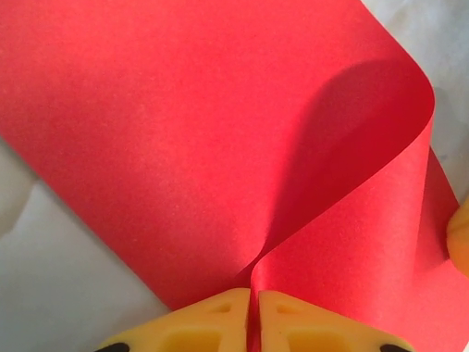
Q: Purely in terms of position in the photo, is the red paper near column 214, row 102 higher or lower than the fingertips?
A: higher
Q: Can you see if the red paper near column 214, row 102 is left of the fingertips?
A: yes
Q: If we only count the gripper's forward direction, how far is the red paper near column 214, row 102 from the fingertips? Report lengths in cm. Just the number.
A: 1.8
